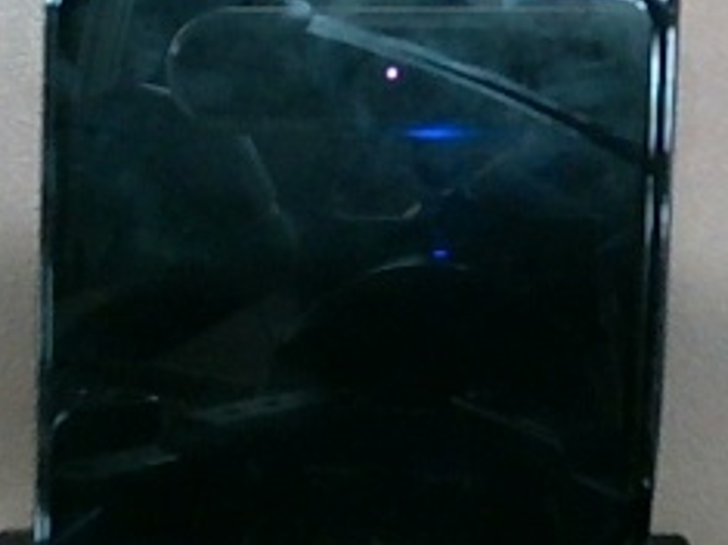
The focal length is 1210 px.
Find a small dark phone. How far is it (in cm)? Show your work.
Position in the image: (354, 199)
Opposite edges: (43, 406), (656, 416)
Span in the image = sqrt((656 - 43)^2 + (416 - 406)^2) = 613 px
Real span ≈ 6.5 cm
Depth = focal length * real span / span in the image = 1210 * 6.5 / 613 = 12.8 cm
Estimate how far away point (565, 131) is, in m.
0.125
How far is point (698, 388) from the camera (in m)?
0.162
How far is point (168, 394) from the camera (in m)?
0.127
